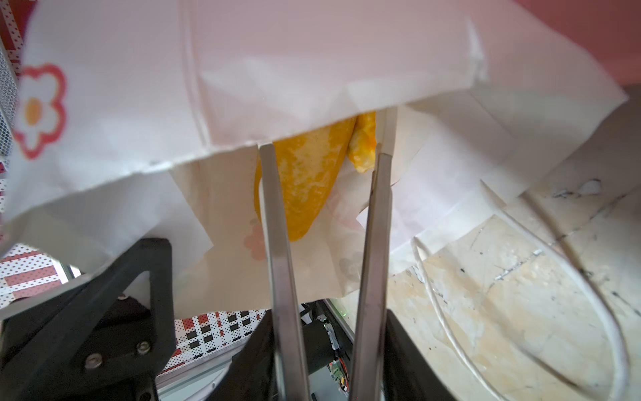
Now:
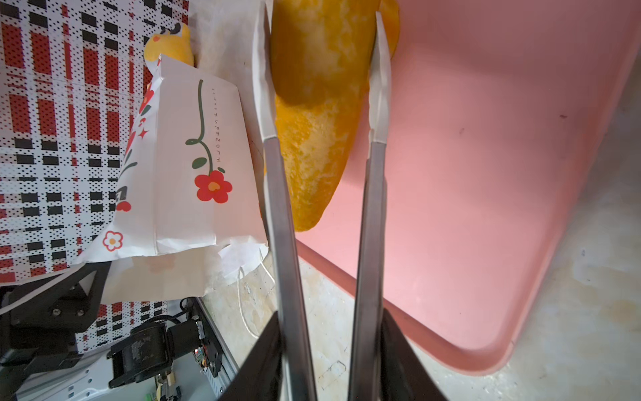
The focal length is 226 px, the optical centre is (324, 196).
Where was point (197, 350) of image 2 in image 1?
[332, 364]
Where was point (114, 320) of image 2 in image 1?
[242, 315]
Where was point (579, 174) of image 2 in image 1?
out of view
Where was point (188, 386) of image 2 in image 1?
[324, 398]
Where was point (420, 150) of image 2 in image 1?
out of view
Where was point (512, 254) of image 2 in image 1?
out of view
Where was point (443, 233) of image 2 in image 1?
out of view
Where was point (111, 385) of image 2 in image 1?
out of view
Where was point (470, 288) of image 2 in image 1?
out of view
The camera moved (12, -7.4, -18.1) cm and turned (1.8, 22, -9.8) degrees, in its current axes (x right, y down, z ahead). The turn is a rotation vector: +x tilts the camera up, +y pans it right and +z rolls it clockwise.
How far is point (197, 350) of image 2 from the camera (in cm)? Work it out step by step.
Match in image 1: (332, 364)
Lens distortion: small, but non-square pixels can throw off triangulation
Depth by eye ~ 52.0 cm
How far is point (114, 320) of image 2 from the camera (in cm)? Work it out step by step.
Match in image 1: (242, 315)
Lens distortion: small, but non-square pixels can throw off triangulation
Depth by eye ~ 67.2 cm
